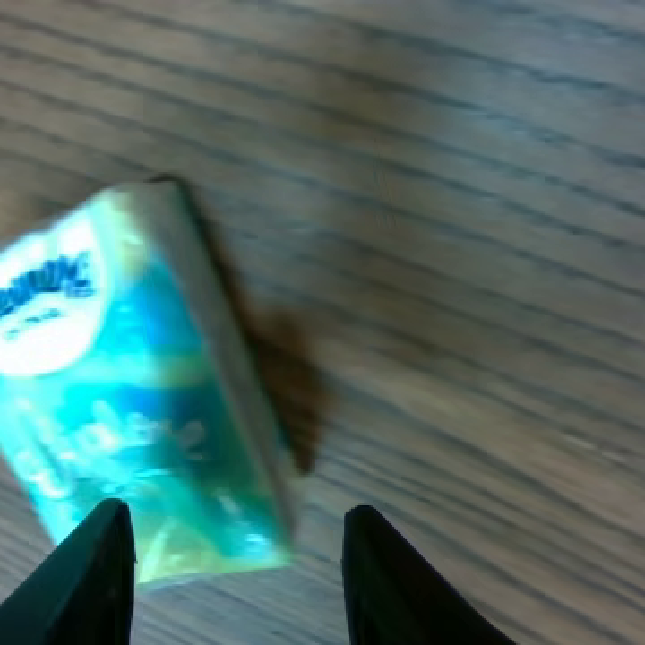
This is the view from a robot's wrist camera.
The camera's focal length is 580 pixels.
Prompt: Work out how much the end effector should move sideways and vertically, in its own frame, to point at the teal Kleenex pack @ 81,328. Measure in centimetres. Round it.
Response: Left by 3 centimetres / up by 3 centimetres.

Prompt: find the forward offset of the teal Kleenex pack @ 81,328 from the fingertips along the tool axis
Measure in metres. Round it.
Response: 0.02 metres.

